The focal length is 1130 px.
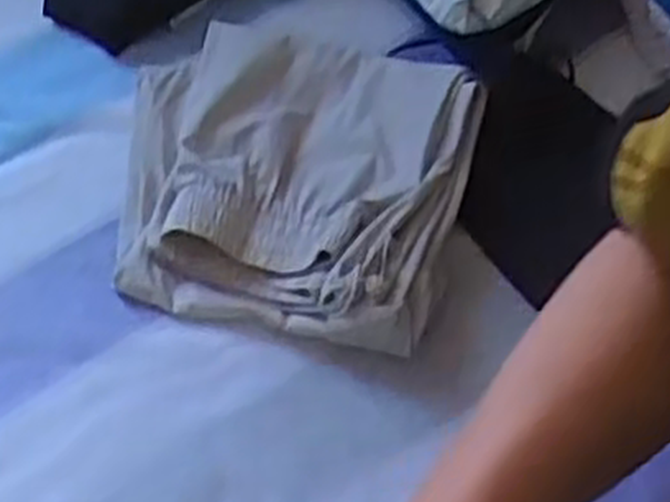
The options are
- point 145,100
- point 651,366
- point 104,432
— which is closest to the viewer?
point 651,366

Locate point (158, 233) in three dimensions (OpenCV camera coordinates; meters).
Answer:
(-0.141, -0.014, 0.900)

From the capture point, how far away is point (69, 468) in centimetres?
87.1

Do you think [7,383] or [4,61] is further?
[4,61]

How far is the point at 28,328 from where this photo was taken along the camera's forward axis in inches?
35.93

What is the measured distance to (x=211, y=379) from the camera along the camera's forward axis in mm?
883

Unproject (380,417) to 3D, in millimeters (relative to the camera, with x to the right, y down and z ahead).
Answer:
(35, 130, 885)

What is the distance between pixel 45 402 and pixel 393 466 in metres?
0.278

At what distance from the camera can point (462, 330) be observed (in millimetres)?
905

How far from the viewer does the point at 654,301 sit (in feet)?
1.428

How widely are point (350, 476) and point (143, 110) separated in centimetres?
35.6

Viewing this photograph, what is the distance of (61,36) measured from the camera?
3.286ft

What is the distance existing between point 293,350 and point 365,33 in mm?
293

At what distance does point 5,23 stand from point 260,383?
40.7cm

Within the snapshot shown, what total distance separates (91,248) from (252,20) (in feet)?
0.783

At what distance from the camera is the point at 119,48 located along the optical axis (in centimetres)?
99.1

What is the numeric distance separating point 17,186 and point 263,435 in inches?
12.04

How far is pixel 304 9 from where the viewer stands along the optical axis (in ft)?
3.253

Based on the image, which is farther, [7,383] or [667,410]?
[7,383]

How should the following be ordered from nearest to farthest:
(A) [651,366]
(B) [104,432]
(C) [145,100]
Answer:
(A) [651,366] < (B) [104,432] < (C) [145,100]

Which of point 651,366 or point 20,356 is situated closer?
point 651,366

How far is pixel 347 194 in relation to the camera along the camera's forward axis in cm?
93.6

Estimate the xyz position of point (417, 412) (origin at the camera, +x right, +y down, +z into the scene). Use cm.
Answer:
(6.6, 12.8, 89.6)
